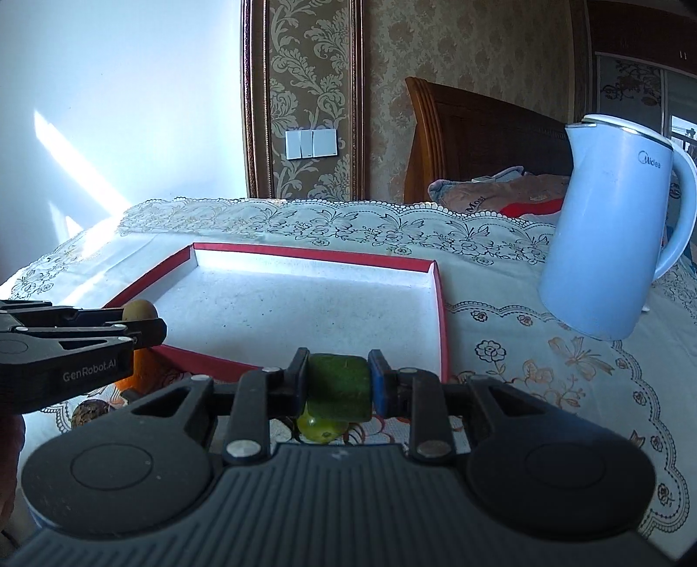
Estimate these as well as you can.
Let me know the depth of the yellow fruit at pixel x=140, y=311. In centimetres, please. approximately 19.2 centimeters
Checking: how far is the green tomato at pixel x=320, y=428 from my camera right now in centimetres? approximately 18.7 centimeters
Estimate how far from the lens the point at x=462, y=286 is. In centimetres, please. approximately 37.1 centimeters
